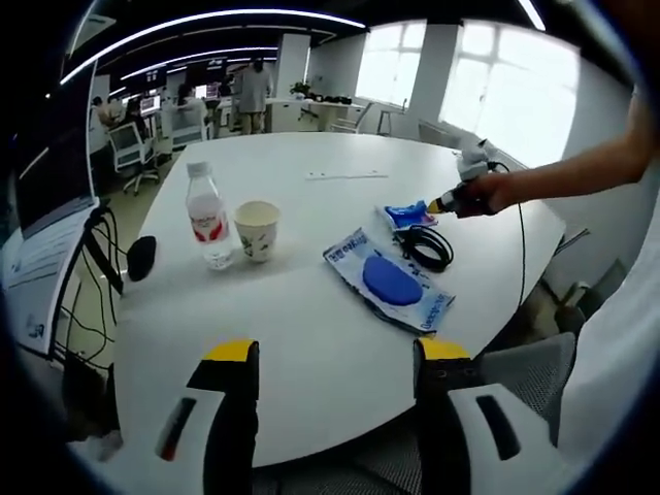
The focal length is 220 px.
Q: If I tell someone to run a cable straight from the camera to one object, which needs less cable, the paper cup or the tissue pack?
A: The paper cup
Q: Suppose one were moved onto the camera's line of sight to the other, both keeping their distances. Which of the paper cup or the tissue pack would be blocked?
A: The tissue pack
Q: From the camera's viewpoint, should the paper cup be moved left or right to close the sideways gap to the tissue pack?
A: Right
Q: Does nudging the paper cup on its left side, as the camera sees it, move it farther or closer, relative to the tissue pack?
A: Closer
